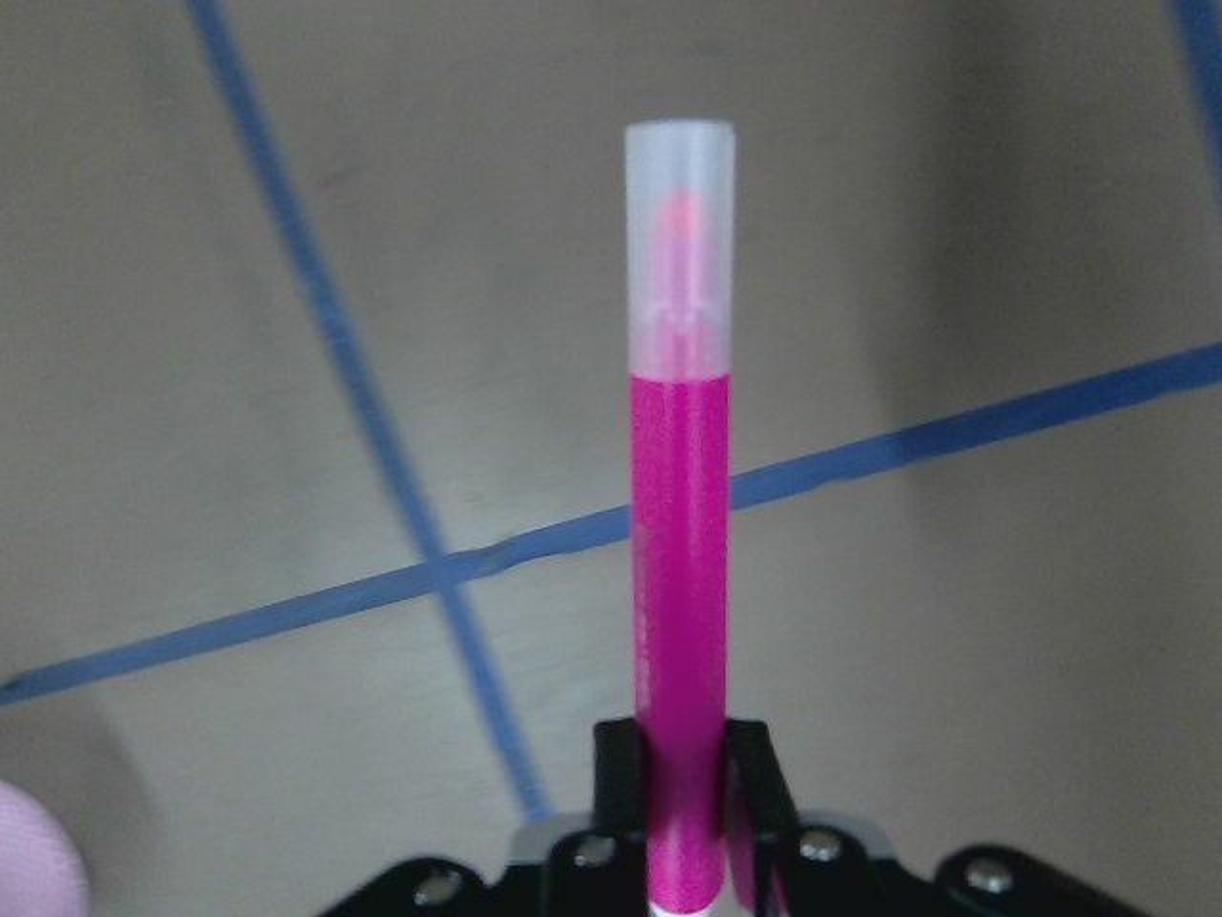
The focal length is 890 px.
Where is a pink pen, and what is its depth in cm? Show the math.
Position in the image: (680, 161)
Edges: (632, 518), (726, 518)
Span in the image = 726 - 632 = 94 px
Actual span ≈ 1.4 cm
Distance from the camera = focal length · actual span / span in the image = 890 · 1.4 / 94 = 13.3 cm
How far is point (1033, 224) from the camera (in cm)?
21.9
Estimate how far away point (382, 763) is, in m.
0.297
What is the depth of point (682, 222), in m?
0.123
